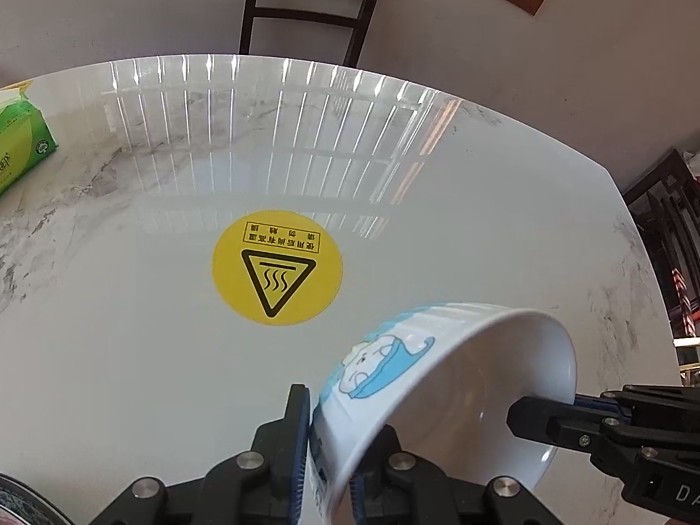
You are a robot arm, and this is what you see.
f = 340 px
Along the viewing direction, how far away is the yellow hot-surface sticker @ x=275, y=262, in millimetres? 254 millimetres.
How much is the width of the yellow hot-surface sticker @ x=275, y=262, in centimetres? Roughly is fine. 10 centimetres.
